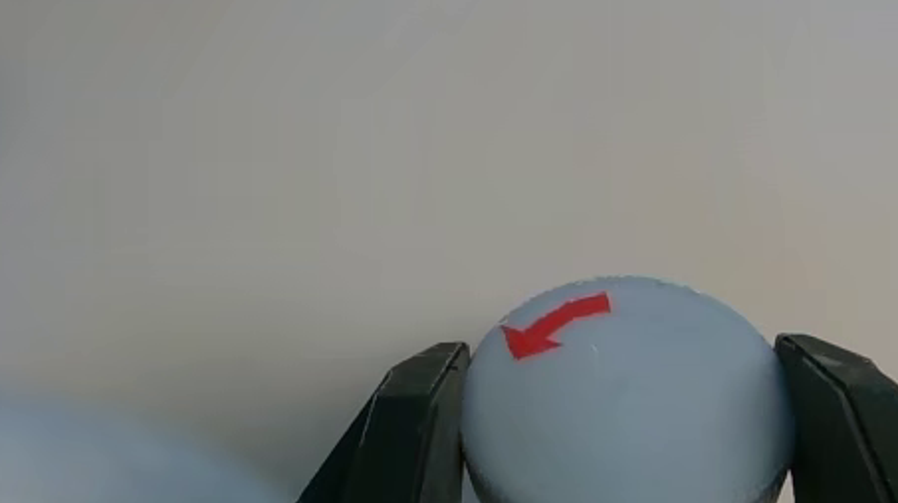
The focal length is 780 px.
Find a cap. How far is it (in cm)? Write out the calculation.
Position in the image: (627, 420)
Edge pixels: (462, 427), (789, 427)
Span in pixels = 789 - 462 = 327 px
Physical span ≈ 4.7 cm
Depth = focal length × physical span / span in pixels = 780 × 4.7 / 327 = 11.2 cm
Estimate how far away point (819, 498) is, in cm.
10.4
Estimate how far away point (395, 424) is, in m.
0.096
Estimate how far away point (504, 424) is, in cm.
11.2
